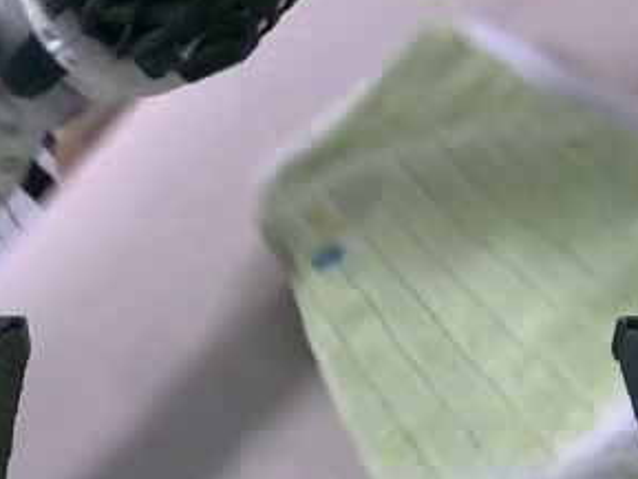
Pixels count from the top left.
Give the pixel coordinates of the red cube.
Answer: I don't see a red cube.
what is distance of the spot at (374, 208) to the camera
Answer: Looks like 29.7 centimetres.
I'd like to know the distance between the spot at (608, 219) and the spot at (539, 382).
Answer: Looks like 5.1 centimetres.
